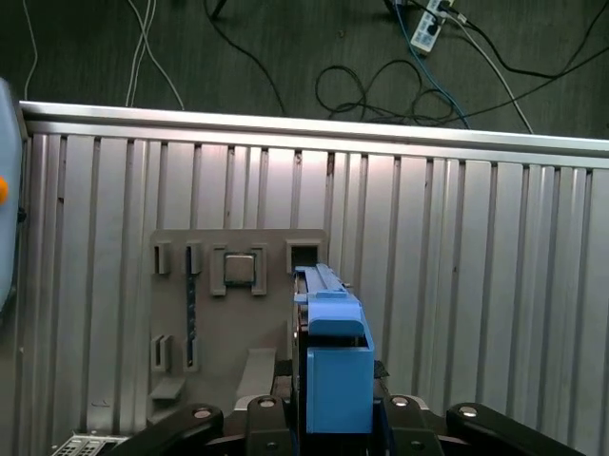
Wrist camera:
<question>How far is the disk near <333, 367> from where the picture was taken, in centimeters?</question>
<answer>11.4</answer>
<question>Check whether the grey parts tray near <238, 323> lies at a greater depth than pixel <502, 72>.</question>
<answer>no</answer>
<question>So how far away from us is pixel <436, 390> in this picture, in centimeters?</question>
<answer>45.9</answer>
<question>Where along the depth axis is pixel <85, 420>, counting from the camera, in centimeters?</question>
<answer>45.1</answer>
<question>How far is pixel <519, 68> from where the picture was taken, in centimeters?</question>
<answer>131.6</answer>
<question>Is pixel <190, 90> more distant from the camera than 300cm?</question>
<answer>no</answer>
